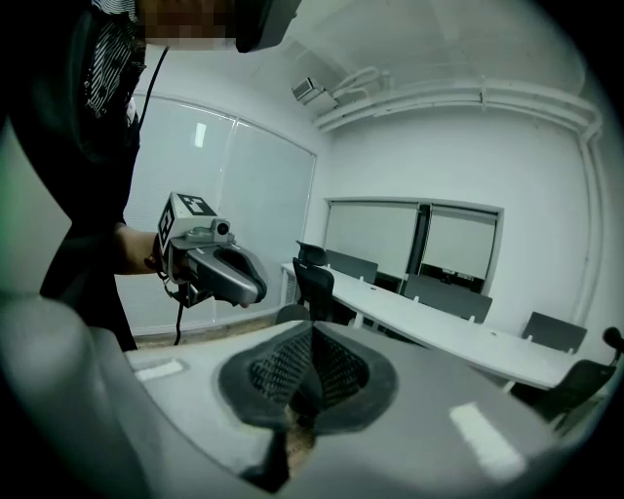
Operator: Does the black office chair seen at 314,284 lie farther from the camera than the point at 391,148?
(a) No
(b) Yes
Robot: (a) No
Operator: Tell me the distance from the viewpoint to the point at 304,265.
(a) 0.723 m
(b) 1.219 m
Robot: (b) 1.219 m
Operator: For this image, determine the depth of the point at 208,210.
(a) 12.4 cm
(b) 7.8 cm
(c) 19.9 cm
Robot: (c) 19.9 cm
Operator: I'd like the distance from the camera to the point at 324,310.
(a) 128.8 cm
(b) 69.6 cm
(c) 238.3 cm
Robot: (a) 128.8 cm
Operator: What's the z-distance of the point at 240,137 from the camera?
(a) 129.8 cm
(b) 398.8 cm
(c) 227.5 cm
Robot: (a) 129.8 cm
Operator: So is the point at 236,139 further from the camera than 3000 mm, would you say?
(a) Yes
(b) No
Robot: (b) No
